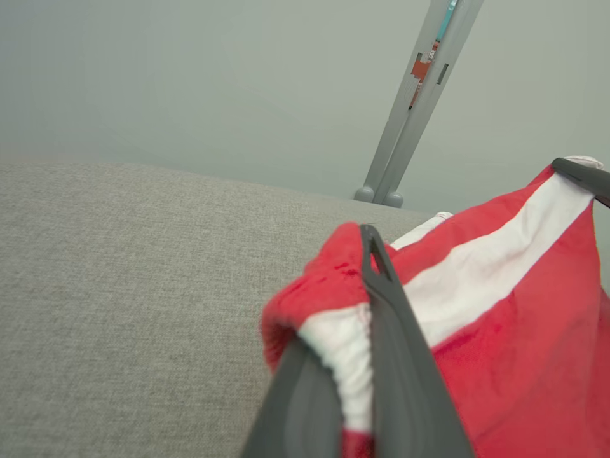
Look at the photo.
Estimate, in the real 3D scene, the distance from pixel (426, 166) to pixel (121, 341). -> Around 0.593 m.
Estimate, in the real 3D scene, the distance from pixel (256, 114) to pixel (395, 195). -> Around 0.322 m.
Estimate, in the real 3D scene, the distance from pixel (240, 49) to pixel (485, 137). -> Around 0.474 m.
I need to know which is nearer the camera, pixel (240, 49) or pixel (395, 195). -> Pixel (240, 49) is the nearer one.
